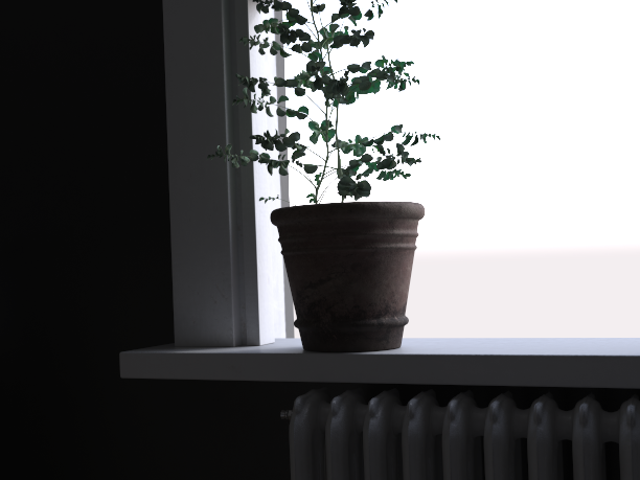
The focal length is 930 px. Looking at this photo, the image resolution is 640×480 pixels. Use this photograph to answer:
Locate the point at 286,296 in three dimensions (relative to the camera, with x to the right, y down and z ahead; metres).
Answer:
(-0.10, 0.17, 2.81)

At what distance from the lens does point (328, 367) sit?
7.03 feet

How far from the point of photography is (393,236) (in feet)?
7.03

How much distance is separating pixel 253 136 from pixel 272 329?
25.1 inches

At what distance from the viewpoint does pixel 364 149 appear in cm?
245

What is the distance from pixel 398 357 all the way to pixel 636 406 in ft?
1.62

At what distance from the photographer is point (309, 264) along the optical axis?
2.15 m

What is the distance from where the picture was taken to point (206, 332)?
2.43m

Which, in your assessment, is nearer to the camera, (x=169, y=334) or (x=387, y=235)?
(x=387, y=235)

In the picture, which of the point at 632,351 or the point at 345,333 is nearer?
the point at 632,351

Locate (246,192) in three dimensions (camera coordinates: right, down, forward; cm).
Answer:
(-19, -12, 243)

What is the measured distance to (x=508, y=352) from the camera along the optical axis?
6.69 ft

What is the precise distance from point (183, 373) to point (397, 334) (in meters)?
0.54

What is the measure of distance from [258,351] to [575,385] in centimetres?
73

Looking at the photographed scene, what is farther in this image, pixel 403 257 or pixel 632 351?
pixel 403 257

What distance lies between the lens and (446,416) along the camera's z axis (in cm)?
199

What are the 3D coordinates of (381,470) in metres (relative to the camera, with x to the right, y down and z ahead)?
(0.13, 0.50, 2.02)

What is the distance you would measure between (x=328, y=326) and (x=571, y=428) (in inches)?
22.1

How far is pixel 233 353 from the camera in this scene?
2.23 m

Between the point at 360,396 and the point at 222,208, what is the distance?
62 centimetres

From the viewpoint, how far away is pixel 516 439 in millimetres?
2015

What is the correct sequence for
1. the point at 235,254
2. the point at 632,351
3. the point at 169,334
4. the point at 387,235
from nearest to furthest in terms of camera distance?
the point at 632,351, the point at 387,235, the point at 235,254, the point at 169,334

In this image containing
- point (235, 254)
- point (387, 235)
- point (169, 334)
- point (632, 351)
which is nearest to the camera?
point (632, 351)
